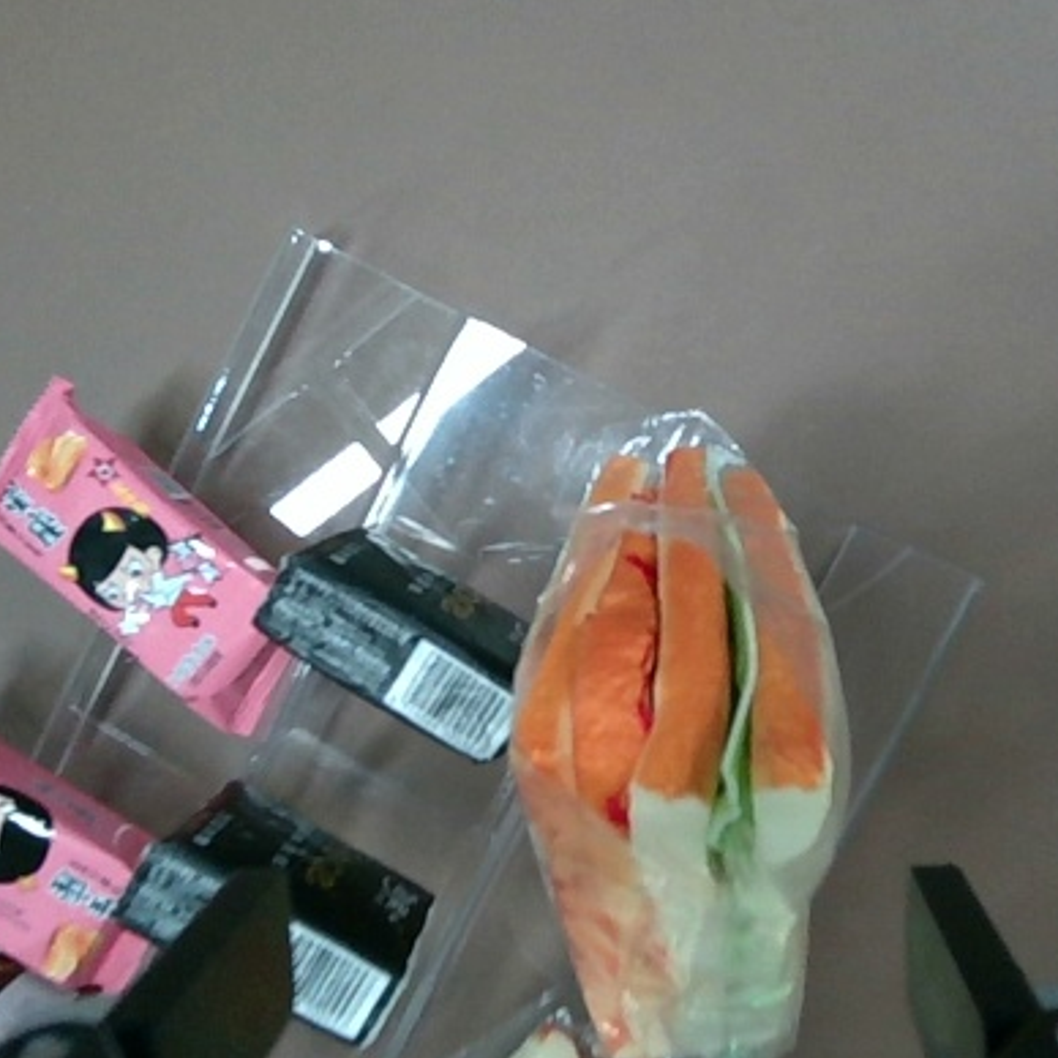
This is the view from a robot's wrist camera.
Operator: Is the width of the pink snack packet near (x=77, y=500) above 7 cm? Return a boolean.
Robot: false
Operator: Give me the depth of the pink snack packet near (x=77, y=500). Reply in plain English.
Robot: Its depth is about 33.9 cm.
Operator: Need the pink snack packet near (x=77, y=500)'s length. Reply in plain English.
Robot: My estimate is 11.6 cm.
